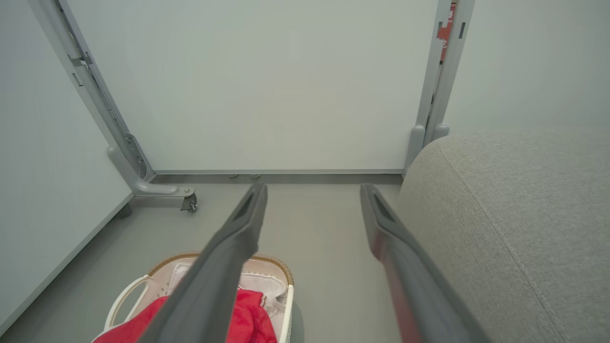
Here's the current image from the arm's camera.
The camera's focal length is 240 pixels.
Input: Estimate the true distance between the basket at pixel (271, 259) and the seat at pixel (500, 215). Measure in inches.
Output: 14.4
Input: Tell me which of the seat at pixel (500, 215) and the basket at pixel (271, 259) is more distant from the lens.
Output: basket
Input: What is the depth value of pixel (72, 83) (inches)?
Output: 23.1
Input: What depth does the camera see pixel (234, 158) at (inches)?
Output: 32.8
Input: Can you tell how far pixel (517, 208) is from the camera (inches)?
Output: 10.4
